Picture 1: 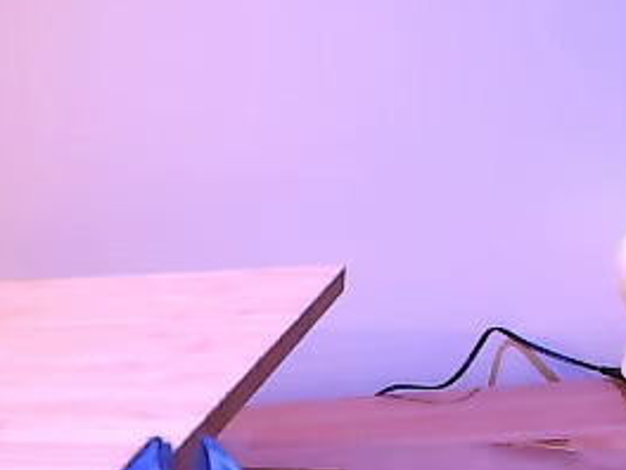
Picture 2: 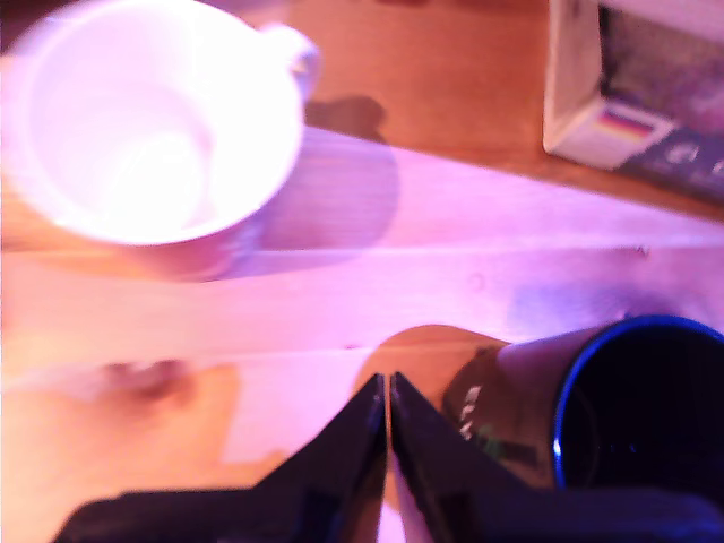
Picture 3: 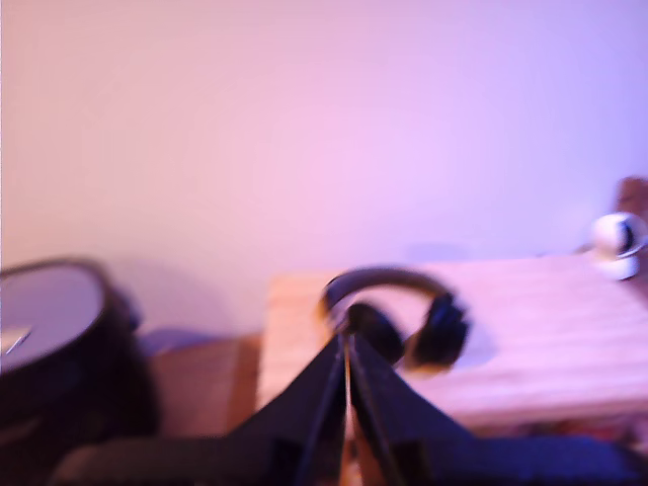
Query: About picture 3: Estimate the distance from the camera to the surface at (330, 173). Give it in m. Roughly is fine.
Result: Approximately 0.71 meters
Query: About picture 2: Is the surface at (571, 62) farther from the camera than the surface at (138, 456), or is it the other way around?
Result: The surface at (571, 62)
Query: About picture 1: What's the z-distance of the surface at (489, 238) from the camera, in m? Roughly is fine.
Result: Approximately 0.77 meters
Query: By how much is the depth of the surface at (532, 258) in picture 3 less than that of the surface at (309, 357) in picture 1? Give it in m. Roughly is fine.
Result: 0.13 meters
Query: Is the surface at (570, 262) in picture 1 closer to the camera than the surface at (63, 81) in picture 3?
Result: Nope
